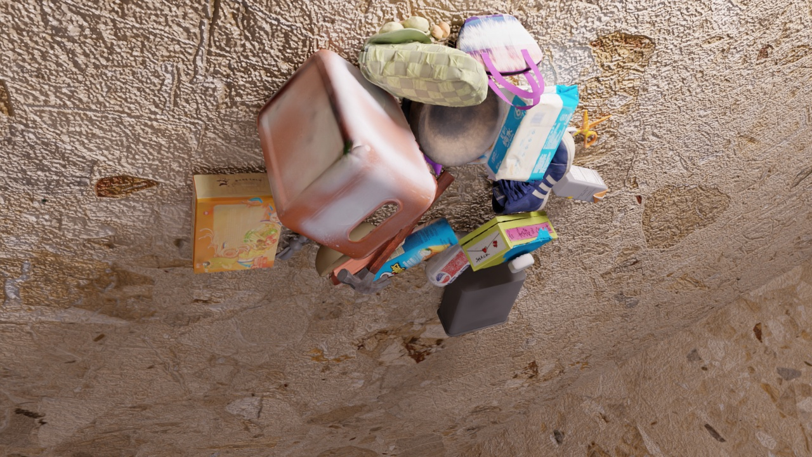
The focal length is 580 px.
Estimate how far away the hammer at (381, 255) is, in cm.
116.9
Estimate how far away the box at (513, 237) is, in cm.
132.4
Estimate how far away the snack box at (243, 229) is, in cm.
102.1
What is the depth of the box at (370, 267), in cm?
120.2
